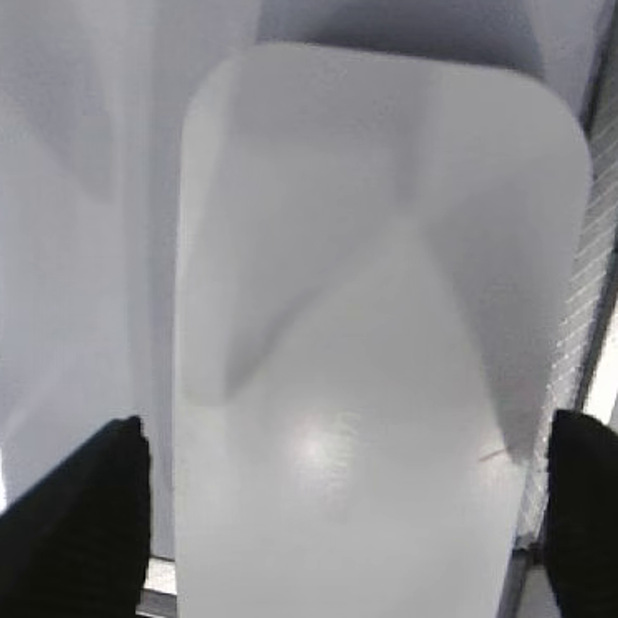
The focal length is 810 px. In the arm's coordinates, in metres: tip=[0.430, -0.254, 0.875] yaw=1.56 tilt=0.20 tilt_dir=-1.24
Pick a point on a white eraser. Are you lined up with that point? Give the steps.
White eraser: pixel (380, 344)
Where the gripper would land: (357, 410)
Offset right in the picture ≈ 0.003 m
Offset up in the picture ≈ 0.011 m
Picture right, in the arm's axes = (cos(yaw), sin(yaw)) = (cos(1.56), sin(1.56)) = (0.011, 1.000)
Picture up, in the arm's axes = (-sin(yaw), cos(yaw)) = (-1.000, 0.011)
Move = offset right × picture right + offset up × picture up = 0.003 × (0.011, 1.000) + 0.011 × (-1.000, 0.011) = (-0.011, 0.003) m
New position = tip + move = (0.430, -0.254) + (-0.011, 0.003) = (0.419, -0.251) m
Length of the move = √((-0.011)² + 0.003²) = 0.011 m
Lined up (within 0.02 m)? 0.011 < 0.02, so yes
